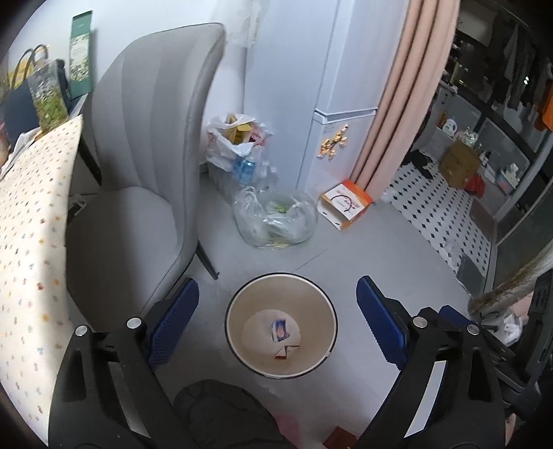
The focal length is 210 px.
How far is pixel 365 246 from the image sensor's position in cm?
107.0

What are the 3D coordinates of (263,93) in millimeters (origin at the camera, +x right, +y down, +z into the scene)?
(-59, -586, 846)

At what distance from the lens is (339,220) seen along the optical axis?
1095 millimetres

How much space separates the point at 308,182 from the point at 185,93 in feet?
2.385

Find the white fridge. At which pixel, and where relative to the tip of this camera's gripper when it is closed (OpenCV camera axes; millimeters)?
[346,104], offset (268, -485, 566)

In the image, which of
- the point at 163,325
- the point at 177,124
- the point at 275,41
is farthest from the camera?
the point at 275,41

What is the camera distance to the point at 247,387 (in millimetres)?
610

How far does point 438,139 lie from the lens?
1.847 metres

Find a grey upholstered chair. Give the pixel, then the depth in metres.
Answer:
(138, 166), 0.514 metres

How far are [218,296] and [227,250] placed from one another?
0.223 metres

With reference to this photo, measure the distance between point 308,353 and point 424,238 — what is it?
115.5 centimetres

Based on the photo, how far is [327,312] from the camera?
0.443 m

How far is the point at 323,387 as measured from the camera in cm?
63.0

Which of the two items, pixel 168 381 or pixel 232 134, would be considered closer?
pixel 168 381

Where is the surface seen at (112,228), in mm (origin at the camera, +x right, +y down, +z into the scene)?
(-449, 20, 454)

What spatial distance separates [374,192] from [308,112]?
682mm

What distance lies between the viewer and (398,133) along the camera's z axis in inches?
33.80

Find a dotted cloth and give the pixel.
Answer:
(31, 242)

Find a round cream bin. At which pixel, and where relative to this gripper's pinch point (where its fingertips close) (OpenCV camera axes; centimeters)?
[242,297], offset (-7.6, 13.8, 32.6)

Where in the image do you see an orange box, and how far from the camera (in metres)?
[346, 204], 1.085 metres

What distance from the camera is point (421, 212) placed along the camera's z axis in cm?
131.9

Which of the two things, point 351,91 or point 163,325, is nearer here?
point 163,325

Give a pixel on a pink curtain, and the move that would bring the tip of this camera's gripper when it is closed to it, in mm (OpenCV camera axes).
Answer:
(404, 86), offset (588, -651, 565)
